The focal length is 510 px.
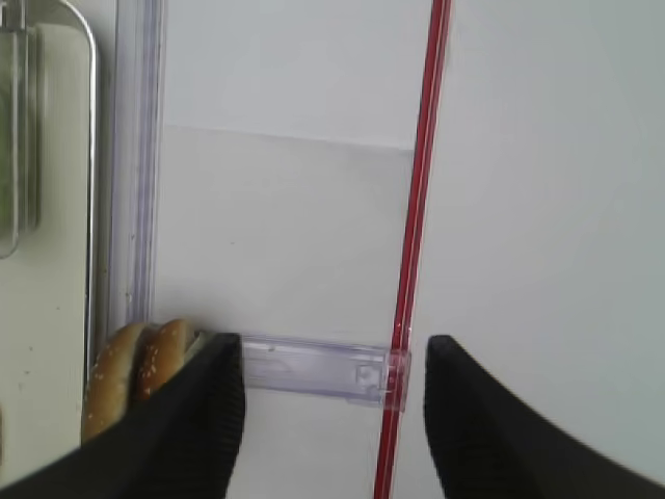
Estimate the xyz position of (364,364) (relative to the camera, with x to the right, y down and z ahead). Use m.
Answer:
(0.018, 0.083, 0.322)

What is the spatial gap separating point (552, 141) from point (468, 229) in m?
0.070

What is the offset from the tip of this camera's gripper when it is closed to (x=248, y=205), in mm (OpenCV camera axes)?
(-53, -50, 190)

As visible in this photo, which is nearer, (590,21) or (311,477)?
(590,21)

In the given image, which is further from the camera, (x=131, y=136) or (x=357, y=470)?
(x=357, y=470)

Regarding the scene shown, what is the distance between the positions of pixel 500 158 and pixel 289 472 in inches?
9.46

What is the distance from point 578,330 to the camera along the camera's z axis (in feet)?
1.038

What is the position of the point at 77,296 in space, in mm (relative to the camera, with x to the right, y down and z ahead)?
(-161, 39, 318)

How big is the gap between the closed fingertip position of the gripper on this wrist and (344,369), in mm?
211

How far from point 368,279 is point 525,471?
0.247 metres

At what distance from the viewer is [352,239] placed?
12.24 inches

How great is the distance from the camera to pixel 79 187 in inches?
12.14

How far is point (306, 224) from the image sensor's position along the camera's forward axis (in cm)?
31.0

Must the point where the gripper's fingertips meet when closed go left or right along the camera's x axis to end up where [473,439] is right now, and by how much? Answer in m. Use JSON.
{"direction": "right", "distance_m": 0.023}

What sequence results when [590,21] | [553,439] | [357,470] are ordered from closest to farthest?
1. [553,439]
2. [590,21]
3. [357,470]

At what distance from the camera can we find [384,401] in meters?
0.326

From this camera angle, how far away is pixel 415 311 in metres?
0.317

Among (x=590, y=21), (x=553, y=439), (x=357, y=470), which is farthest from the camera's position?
(x=357, y=470)

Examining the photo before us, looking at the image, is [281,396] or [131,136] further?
[281,396]

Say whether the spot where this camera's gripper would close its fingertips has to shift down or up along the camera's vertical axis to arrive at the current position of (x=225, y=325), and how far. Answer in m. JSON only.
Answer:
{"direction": "down", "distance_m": 0.025}

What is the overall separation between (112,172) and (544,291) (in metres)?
0.272

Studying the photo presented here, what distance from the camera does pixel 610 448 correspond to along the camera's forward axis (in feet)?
1.075

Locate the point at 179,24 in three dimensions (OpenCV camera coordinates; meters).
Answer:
(-0.090, -0.120, 0.294)

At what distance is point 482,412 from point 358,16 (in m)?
0.259

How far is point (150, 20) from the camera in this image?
0.964 feet

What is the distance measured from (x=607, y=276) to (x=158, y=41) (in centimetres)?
30.1

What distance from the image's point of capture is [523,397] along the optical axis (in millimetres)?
324
